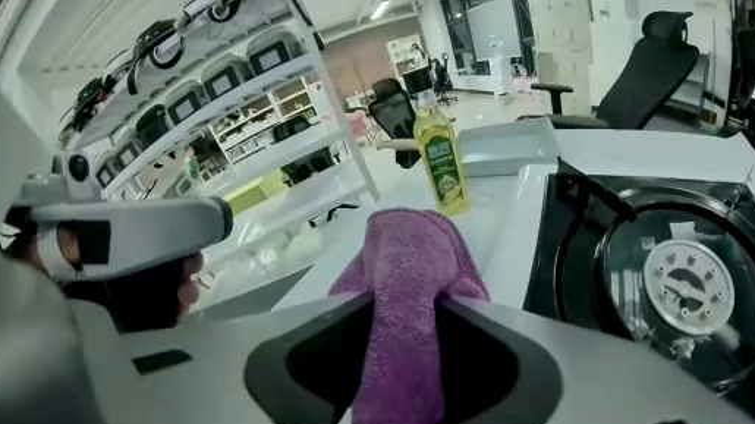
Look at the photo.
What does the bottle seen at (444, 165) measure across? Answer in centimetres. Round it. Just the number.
5
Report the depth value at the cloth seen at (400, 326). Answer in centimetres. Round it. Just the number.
8
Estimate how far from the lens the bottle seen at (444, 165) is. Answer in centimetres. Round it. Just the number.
28
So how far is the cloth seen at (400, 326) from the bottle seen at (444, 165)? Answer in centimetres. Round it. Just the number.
23
